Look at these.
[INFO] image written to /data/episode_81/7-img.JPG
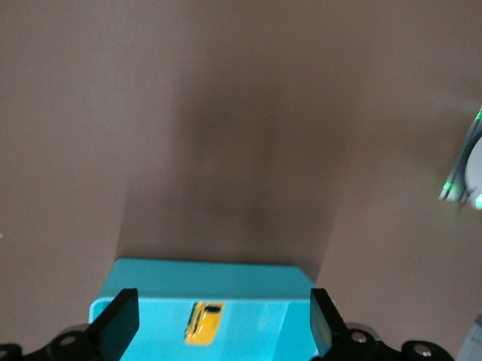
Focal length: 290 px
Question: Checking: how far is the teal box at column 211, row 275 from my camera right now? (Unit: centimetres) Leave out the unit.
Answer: 41.8

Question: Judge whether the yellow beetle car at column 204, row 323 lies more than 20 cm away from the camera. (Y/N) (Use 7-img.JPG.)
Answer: Y

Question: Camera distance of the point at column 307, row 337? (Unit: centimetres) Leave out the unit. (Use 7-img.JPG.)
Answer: 47.3

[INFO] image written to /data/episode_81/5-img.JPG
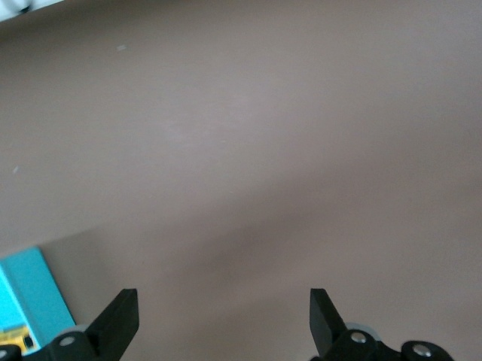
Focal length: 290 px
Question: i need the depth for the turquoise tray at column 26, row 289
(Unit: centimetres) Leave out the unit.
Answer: 46.0

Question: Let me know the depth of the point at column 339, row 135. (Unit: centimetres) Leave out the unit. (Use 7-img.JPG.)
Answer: 44.9

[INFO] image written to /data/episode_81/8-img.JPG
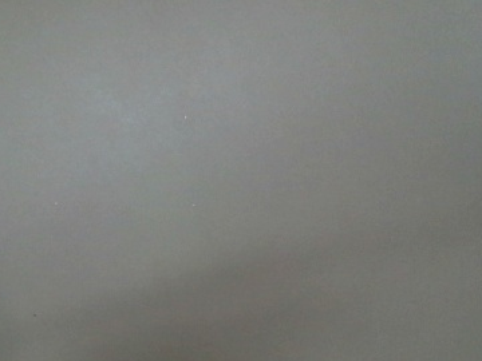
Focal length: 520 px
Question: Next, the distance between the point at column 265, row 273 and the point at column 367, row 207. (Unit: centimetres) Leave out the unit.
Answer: 13.1

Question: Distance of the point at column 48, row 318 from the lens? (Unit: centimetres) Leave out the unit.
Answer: 53.6

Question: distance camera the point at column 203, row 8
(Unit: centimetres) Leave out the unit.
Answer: 55.4

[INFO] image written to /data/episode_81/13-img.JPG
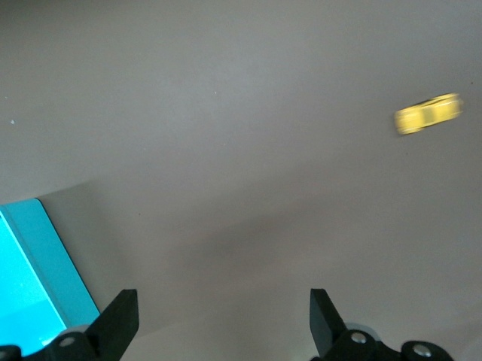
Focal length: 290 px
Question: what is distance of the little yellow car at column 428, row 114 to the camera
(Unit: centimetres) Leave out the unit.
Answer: 54.0

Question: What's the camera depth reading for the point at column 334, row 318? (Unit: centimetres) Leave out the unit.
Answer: 11.8

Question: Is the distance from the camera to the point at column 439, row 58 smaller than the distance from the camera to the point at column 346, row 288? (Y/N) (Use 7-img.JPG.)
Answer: Y

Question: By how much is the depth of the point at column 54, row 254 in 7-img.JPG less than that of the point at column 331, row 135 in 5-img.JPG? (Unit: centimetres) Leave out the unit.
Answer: 14.3

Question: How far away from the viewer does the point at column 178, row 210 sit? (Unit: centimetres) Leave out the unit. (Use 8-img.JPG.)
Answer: 55.4

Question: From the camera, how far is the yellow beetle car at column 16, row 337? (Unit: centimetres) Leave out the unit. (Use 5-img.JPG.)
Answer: 52.1

